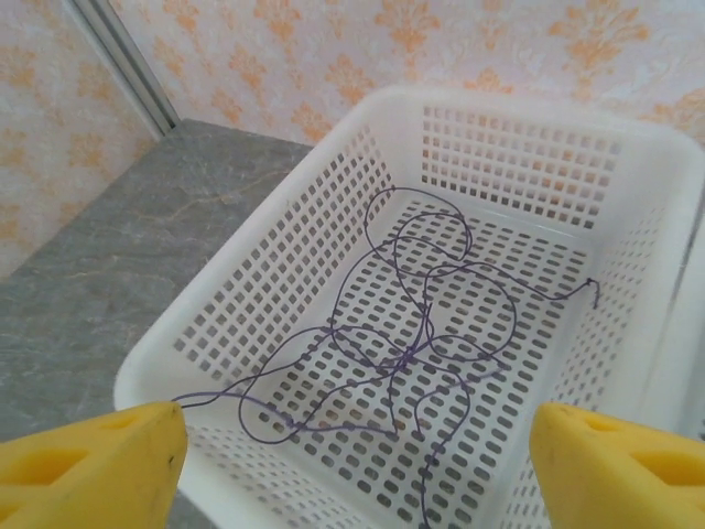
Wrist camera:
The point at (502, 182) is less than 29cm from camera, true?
No.
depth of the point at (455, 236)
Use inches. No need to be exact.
16in.
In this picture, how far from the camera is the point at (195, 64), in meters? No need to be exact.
0.54m.
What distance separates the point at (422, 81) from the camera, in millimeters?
387mm.
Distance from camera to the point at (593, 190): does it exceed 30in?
No.
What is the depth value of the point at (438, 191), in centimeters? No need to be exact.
43cm.
